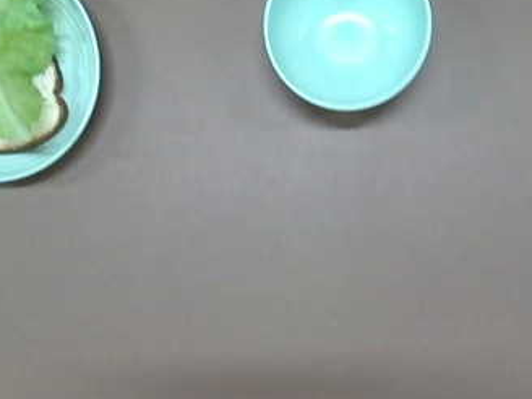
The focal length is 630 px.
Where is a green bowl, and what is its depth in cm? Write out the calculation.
Location: (347, 23)
Opposite edges: (263, 25), (432, 25)
Size in the image = 432 - 263 = 169 px
Physical size ≈ 13.8 cm
Depth = focal length · physical size / size in the image = 630 · 13.8 / 169 = 51.4 cm
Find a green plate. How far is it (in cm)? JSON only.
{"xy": [77, 39], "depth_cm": 55.2}
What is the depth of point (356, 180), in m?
0.56
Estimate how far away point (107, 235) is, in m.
0.57
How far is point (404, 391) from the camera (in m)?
0.58
